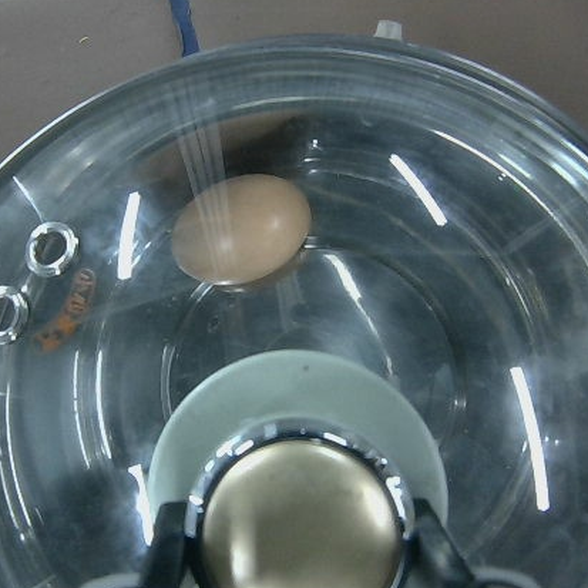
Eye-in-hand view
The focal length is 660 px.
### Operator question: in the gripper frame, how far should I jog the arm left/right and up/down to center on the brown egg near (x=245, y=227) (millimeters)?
left by 12 and up by 78

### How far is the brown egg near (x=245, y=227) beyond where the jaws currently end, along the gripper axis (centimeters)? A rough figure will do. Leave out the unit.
11

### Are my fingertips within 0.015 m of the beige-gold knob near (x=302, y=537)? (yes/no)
No

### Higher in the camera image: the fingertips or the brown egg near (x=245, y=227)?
The brown egg near (x=245, y=227)

